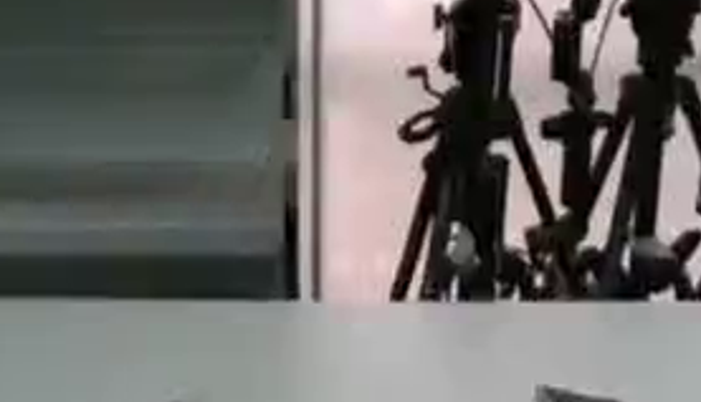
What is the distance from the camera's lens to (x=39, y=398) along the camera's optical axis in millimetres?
445

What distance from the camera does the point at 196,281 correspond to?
1406 mm

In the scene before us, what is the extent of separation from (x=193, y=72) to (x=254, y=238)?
0.440m

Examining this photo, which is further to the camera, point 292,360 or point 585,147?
point 585,147

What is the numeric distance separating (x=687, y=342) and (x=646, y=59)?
75.4 centimetres

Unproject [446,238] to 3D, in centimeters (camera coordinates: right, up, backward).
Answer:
(13.0, -5.2, -113.3)

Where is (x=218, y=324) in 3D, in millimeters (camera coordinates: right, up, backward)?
(-87, -82, -553)

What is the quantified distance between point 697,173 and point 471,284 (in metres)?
0.495

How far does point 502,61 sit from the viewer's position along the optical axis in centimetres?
102.4

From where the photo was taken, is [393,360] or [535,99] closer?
[393,360]

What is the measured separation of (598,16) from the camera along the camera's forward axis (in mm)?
1242

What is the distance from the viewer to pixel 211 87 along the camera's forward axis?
4.536ft

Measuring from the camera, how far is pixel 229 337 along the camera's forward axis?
1.746 feet

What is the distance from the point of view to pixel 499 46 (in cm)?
101.7

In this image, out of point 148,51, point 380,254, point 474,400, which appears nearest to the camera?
point 474,400

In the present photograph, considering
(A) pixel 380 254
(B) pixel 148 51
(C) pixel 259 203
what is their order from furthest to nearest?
(A) pixel 380 254 > (B) pixel 148 51 > (C) pixel 259 203

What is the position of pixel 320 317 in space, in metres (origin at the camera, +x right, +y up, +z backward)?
(-0.021, -0.080, -0.570)

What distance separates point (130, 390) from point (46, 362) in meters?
0.068

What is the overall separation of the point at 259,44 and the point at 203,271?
0.384 m

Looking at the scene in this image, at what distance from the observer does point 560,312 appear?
0.585 metres

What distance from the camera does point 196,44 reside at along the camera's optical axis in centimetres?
137.0

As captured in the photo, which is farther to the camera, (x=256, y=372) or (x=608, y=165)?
(x=608, y=165)

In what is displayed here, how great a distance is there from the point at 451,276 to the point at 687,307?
1.761 feet
